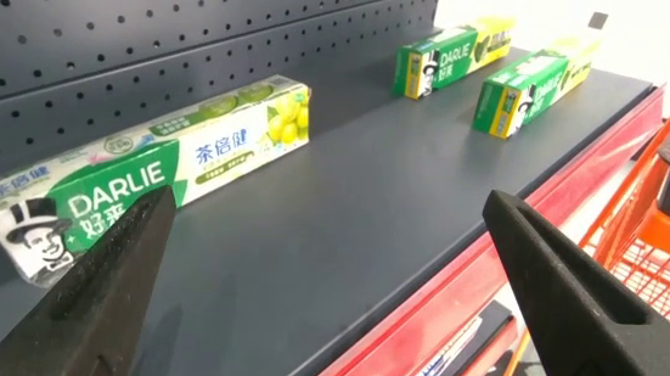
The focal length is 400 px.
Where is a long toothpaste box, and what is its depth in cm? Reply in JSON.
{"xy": [437, 60], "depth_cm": 40.1}
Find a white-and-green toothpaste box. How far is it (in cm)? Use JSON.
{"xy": [48, 207], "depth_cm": 22.0}
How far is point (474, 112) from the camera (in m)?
0.389
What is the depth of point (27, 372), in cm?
6.7
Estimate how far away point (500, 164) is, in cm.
32.2
